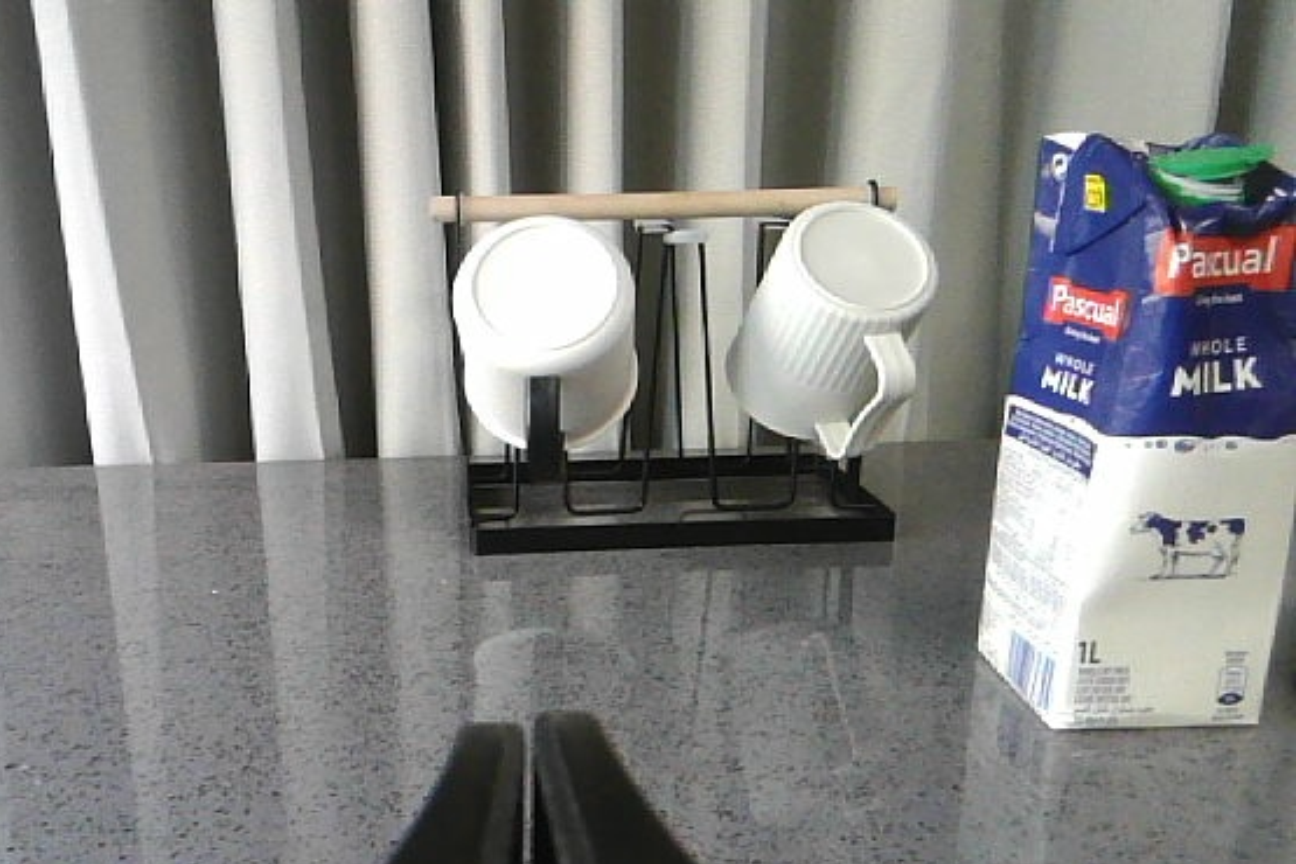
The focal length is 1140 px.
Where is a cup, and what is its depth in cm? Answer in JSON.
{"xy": [820, 367], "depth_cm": 54.7}
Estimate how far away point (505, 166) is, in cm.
70.7
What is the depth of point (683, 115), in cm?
72.4
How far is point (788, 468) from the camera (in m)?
0.701
